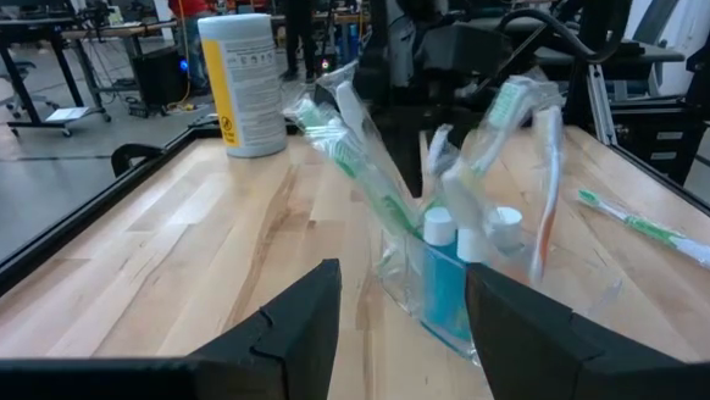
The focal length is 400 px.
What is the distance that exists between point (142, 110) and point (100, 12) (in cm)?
80.9

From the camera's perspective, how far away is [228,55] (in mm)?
569

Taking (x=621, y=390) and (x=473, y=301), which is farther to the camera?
(x=473, y=301)

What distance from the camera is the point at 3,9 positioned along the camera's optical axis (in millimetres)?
3210

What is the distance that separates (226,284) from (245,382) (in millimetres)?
350

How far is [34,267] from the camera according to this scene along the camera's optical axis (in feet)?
1.37

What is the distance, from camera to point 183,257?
41.3 cm

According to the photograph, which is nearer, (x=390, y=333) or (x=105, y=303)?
(x=390, y=333)

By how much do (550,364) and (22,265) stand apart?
1.662 ft

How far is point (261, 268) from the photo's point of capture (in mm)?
390

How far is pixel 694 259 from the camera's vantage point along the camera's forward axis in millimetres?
353

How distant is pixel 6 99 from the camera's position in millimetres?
3457

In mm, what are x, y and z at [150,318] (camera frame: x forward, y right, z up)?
(344, -177, -103)

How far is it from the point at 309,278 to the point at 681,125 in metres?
0.98

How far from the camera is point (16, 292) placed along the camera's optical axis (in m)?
0.38

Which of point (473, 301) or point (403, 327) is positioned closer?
point (473, 301)

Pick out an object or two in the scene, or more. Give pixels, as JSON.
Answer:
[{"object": "organizer", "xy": [444, 293]}]

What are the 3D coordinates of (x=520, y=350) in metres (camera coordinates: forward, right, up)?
(0.074, 0.032, -0.029)
